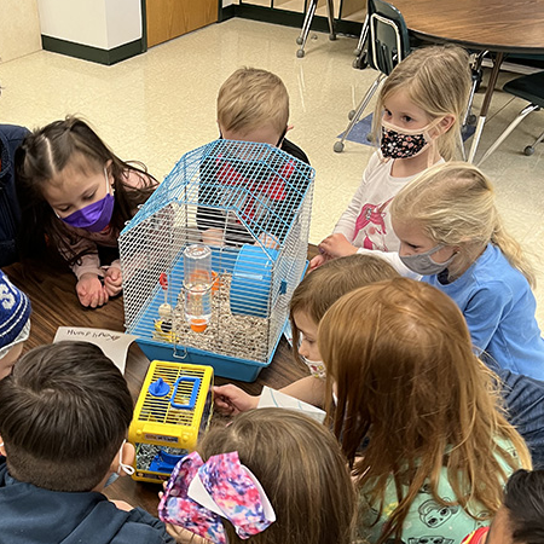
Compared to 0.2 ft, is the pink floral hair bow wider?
Yep
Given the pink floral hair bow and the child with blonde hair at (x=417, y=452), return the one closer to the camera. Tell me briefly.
It looks like the pink floral hair bow is nearer.
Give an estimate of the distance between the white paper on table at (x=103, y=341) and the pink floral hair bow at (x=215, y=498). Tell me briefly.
Estimated: 2.1 ft.
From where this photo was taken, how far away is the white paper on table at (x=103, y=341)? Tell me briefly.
Approximately 5.4 ft.
